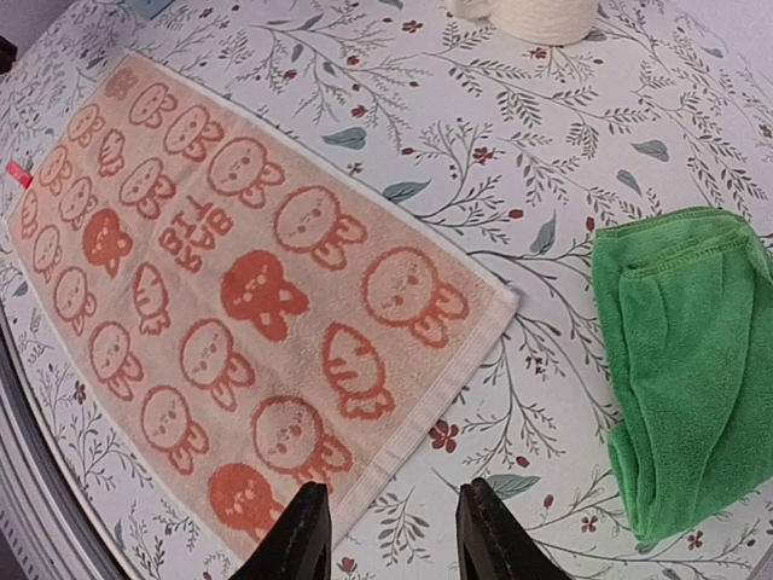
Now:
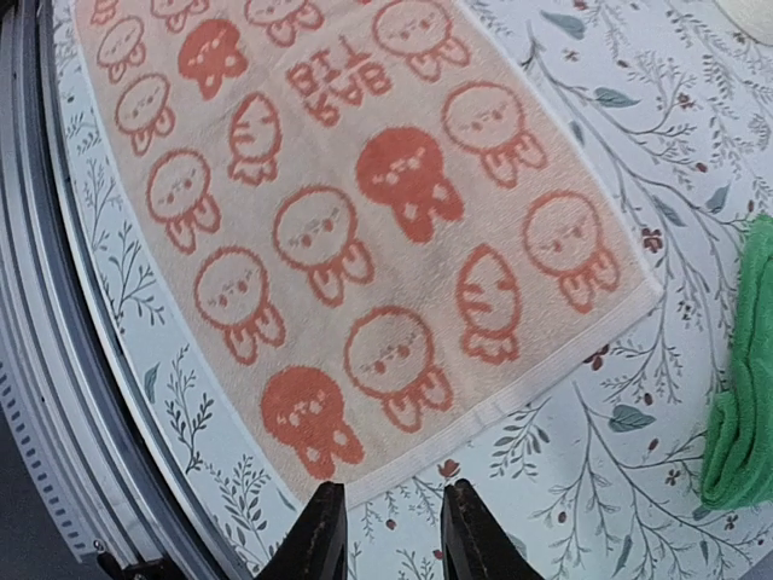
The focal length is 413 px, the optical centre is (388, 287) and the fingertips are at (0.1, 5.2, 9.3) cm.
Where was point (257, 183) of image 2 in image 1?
[159, 332]
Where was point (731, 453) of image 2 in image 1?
[639, 487]
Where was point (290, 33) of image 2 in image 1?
[154, 206]
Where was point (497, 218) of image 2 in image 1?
[338, 297]
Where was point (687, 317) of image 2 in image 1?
[541, 369]
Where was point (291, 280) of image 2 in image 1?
[202, 399]
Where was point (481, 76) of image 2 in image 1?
[296, 186]
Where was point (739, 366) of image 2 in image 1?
[622, 395]
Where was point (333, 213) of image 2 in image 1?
[215, 338]
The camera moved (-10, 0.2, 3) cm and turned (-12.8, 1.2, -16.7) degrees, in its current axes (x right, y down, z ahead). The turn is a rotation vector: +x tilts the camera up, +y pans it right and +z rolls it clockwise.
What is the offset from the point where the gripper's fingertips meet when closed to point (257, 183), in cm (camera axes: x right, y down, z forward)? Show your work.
Match in image 1: (159, 332)
Lens distortion: too large to triangulate
Estimated depth ≈ 22.5 cm
Right of the camera ≈ -7.6 cm
Down from the camera ≈ -6.0 cm
From the fingertips = (right, down, depth) − fingertips = (-7.6, -6.0, 22.5) − (0.1, 5.2, 9.3) = (-7.7, -11.2, 13.2) cm
Between the fingers? no
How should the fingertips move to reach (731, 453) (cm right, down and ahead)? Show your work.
Match in image 1: (639, 487)
Lens distortion: too large to triangulate
Estimated depth ≈ 17.6 cm
Right of the camera ≈ 20.9 cm
Down from the camera ≈ 10.1 cm
From the fingertips = (right, down, depth) − fingertips = (20.9, 10.1, 17.6) − (0.1, 5.2, 9.3) = (20.8, 4.9, 8.3) cm
Between the fingers? no
